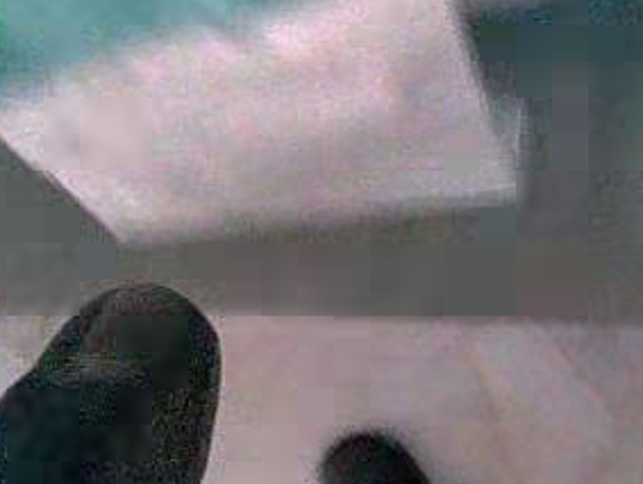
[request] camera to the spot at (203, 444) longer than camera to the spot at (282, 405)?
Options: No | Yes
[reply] No
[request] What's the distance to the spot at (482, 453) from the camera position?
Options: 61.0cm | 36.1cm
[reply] 61.0cm
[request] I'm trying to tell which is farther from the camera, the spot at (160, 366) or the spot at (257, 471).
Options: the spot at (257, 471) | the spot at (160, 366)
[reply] the spot at (257, 471)
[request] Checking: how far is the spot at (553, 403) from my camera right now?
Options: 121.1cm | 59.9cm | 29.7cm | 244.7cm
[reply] 59.9cm
